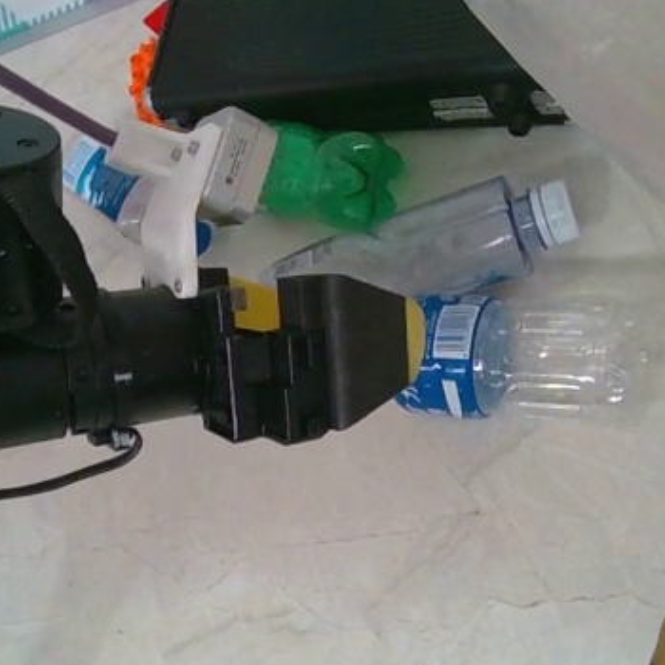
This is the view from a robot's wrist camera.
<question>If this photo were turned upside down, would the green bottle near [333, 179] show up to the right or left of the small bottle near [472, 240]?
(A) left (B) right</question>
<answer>(B)</answer>
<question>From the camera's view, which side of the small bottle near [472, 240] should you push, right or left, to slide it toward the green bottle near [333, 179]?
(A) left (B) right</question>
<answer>(B)</answer>
